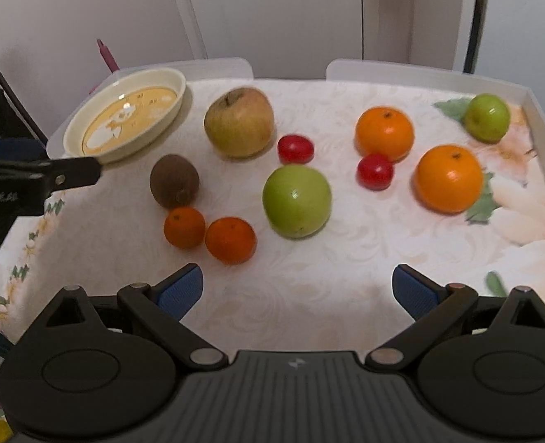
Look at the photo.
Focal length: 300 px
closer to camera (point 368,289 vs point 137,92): Point 368,289.
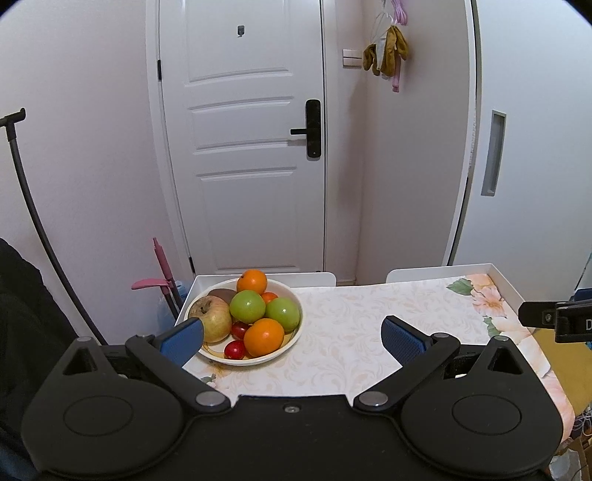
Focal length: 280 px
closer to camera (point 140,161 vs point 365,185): Point 140,161.
